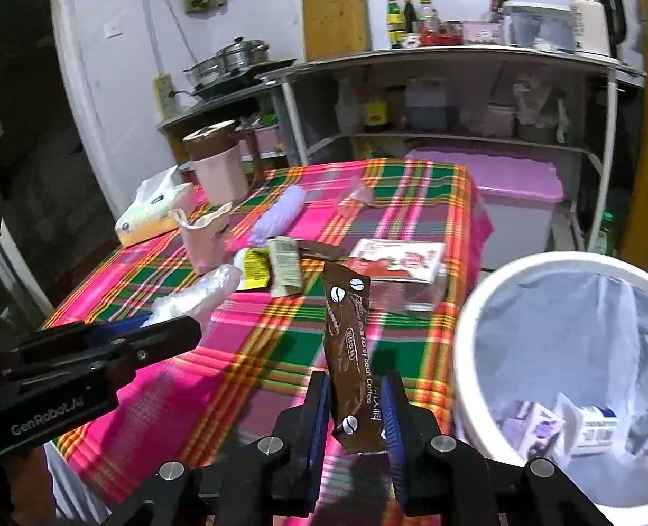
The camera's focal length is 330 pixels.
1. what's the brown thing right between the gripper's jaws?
a brown coffee sachet
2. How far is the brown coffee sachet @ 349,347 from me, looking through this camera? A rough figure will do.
Roughly 123 millimeters
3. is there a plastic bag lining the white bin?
yes, there is
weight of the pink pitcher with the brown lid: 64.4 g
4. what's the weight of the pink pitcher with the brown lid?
the pink pitcher with the brown lid weighs 64.4 g.
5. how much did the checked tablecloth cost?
can't tell from the photo
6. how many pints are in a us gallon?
8 pints
